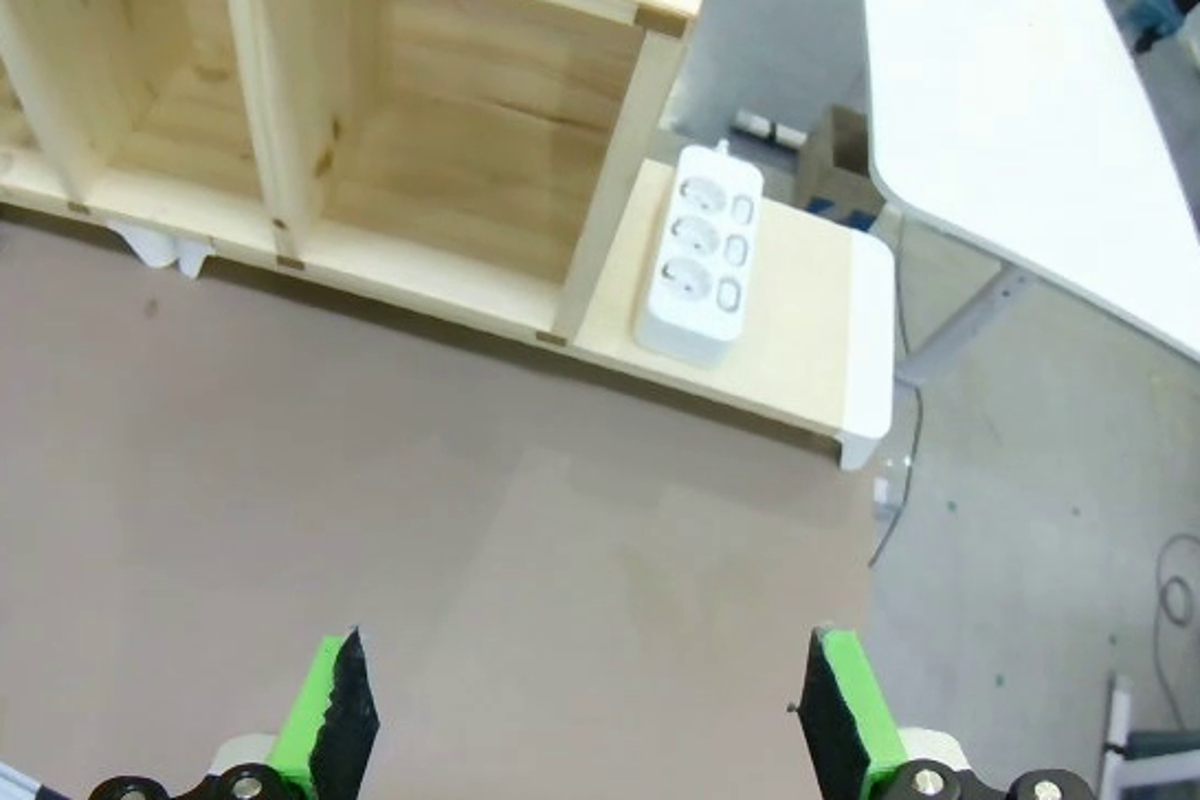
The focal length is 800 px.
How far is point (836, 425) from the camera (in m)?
0.57
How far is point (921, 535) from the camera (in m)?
1.63
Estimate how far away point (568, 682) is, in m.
0.51
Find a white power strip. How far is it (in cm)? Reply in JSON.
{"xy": [695, 293], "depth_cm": 53.5}
